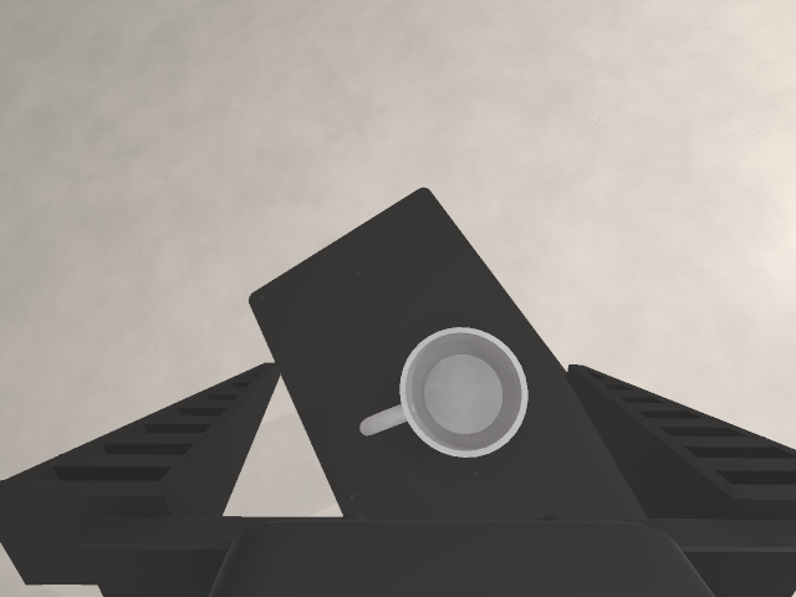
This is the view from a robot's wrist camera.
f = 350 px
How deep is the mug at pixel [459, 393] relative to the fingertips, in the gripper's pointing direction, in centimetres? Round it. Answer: Looking down the gripper's axis, the fingertips are behind the mug at pixel [459, 393] by 12 cm.
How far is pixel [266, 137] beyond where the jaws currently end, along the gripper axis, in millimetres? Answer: The gripper's remaining advance to be level with pixel [266, 137] is 317 mm.
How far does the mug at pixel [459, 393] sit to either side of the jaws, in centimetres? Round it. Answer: With respect to the gripper tips, the lateral displacement of the mug at pixel [459, 393] is 4 cm to the right.
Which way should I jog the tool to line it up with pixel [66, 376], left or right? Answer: To center on pixel [66, 376], the arm must translate left.
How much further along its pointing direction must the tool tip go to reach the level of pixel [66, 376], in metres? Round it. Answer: Ignoring sideways offset, pixel [66, 376] is ahead of the fingertips along the gripper's pointing direction by 0.19 m.
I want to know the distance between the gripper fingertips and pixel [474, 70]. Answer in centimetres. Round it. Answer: From the end effector fingertips to pixel [474, 70] it is 36 cm.
